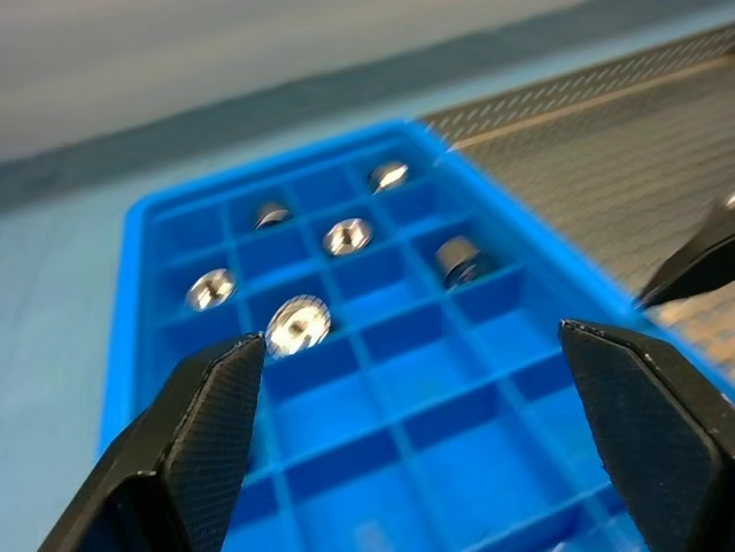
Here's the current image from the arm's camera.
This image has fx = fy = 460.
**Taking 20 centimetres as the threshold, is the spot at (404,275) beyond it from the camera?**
Yes

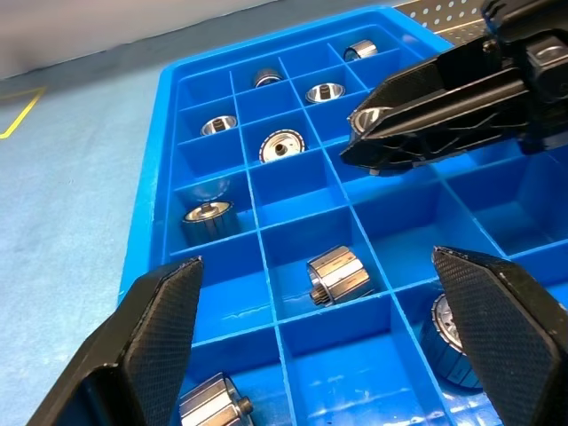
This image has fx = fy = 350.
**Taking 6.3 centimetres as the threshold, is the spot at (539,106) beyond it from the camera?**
Yes

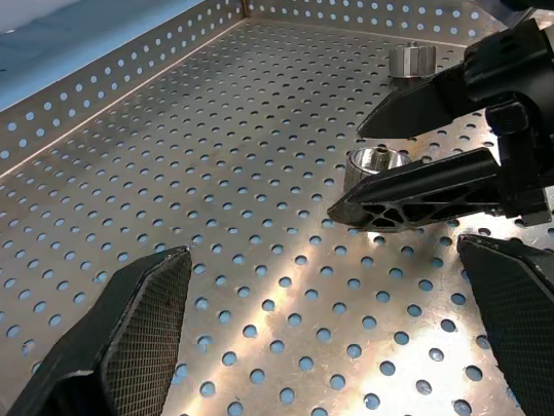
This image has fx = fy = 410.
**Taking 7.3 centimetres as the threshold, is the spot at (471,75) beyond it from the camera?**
Yes

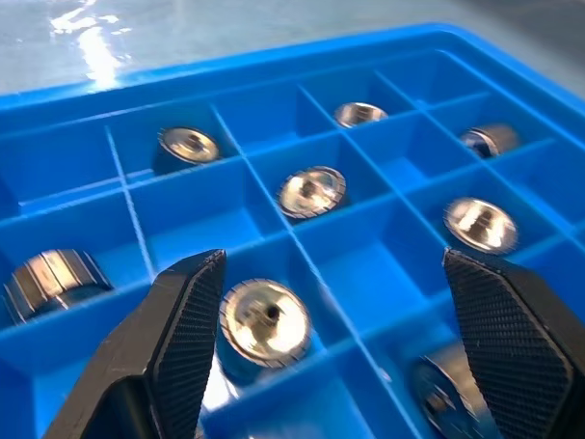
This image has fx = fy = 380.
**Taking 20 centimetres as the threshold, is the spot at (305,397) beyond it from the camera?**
No

